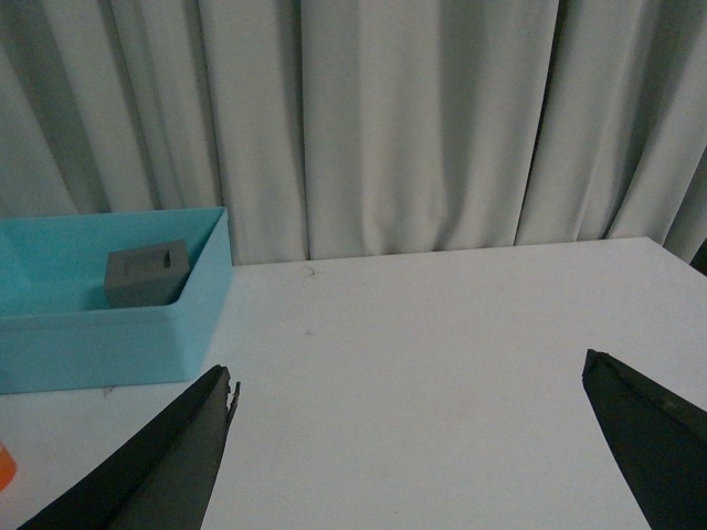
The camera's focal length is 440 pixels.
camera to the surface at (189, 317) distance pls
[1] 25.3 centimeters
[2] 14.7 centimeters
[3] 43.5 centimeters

3

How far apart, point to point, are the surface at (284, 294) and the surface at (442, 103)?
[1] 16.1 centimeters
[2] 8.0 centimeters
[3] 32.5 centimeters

3

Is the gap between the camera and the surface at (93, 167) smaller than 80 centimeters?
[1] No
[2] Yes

2

